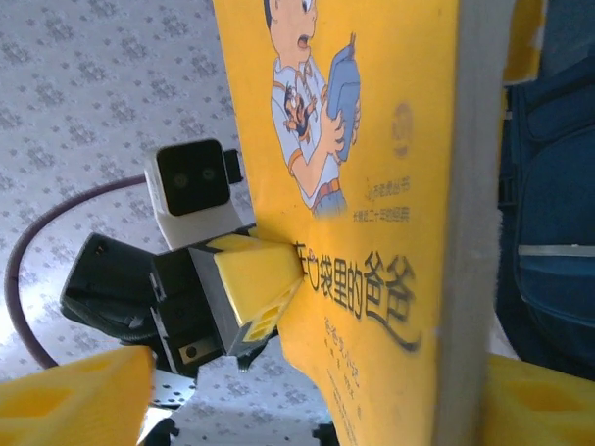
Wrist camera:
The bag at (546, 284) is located 313 millimeters from the end effector's fingertips.
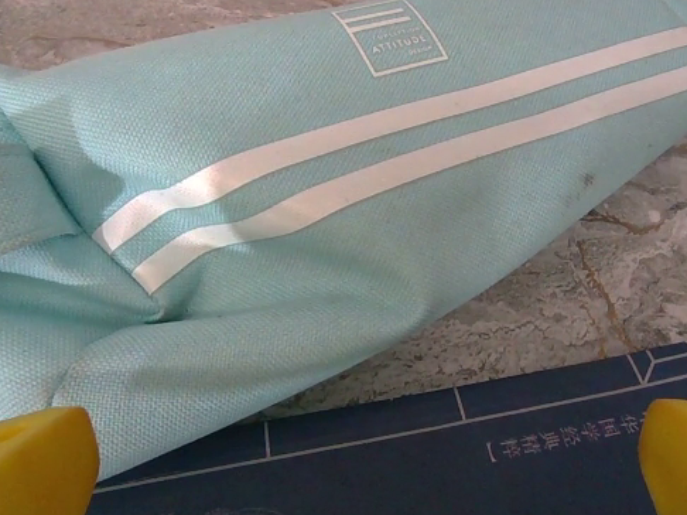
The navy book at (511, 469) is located 55 millimeters from the end effector's fingertips.
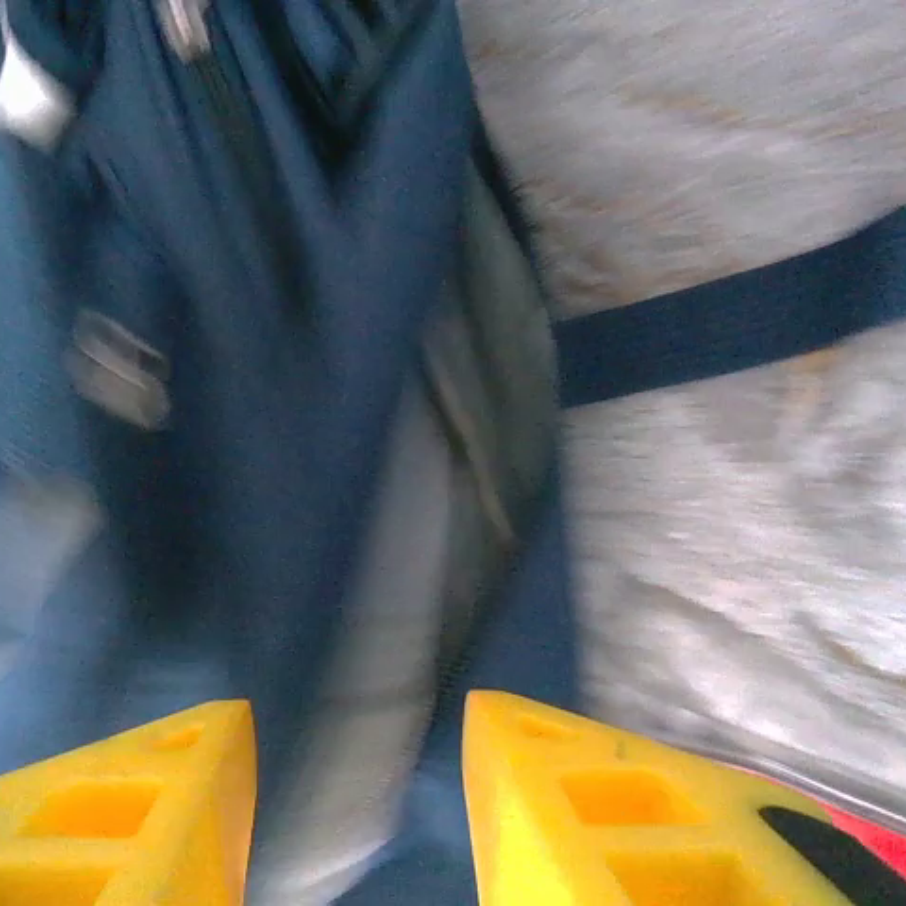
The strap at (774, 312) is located 149 millimeters from the end effector's fingertips.
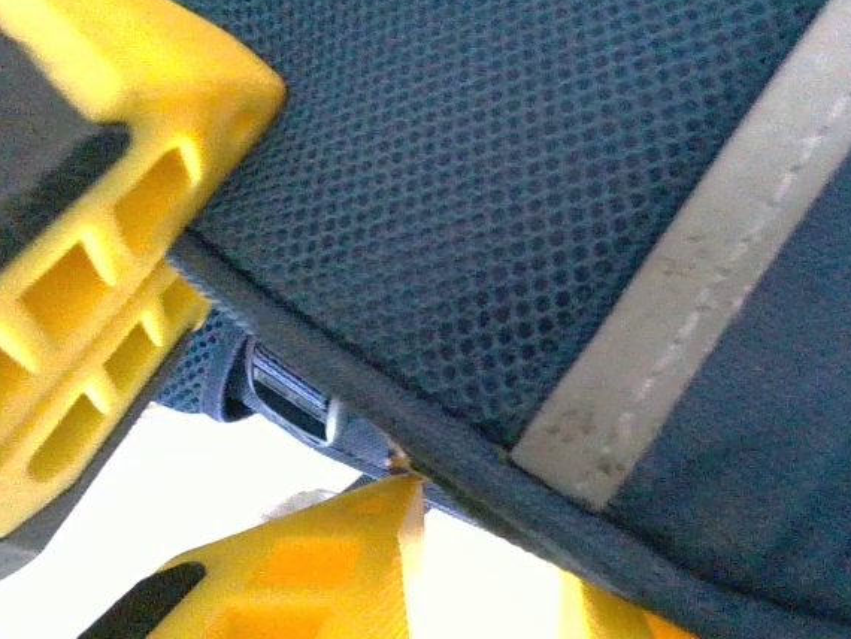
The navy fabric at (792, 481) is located 51 millimeters from the end effector's fingertips.
